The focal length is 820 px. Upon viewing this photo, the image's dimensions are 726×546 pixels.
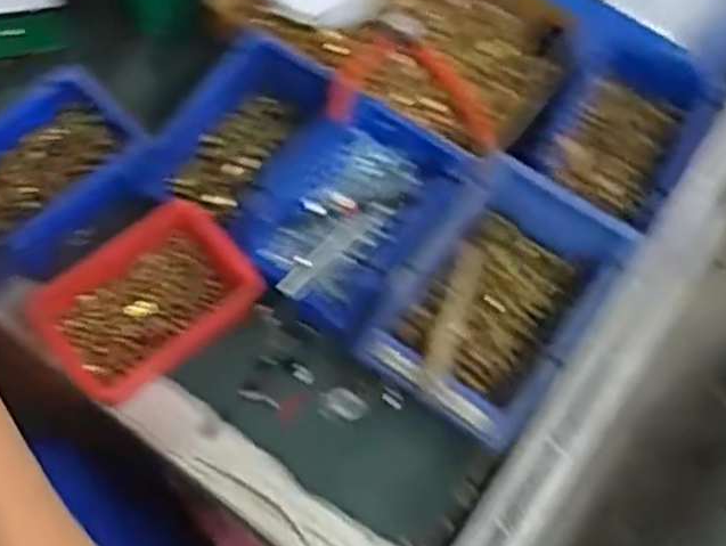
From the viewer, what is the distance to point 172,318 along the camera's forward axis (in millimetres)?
617

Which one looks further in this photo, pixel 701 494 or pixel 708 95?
pixel 708 95

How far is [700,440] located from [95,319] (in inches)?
17.83

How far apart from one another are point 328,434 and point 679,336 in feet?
0.994

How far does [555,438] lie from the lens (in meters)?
0.669

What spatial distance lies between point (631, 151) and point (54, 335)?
1.616ft

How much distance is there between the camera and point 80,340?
1.971 feet

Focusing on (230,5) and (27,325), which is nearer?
(27,325)

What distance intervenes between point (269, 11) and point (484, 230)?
0.270 meters

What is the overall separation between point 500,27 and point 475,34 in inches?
0.81

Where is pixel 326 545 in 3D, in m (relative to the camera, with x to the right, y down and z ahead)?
(-0.027, 0.189, 0.572)

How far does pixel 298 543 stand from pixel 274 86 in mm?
367

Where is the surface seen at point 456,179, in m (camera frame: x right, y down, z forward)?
(0.064, -0.068, 0.616)

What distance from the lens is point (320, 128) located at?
2.127ft

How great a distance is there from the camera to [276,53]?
66.3cm

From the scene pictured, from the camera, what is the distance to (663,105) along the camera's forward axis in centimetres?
71.1

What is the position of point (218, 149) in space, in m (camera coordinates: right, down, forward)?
(-0.120, -0.102, 0.666)

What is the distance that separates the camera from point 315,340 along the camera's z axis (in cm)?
63.5

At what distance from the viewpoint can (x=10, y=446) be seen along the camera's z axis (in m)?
0.358

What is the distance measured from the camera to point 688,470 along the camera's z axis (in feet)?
2.082

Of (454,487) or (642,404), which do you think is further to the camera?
(642,404)
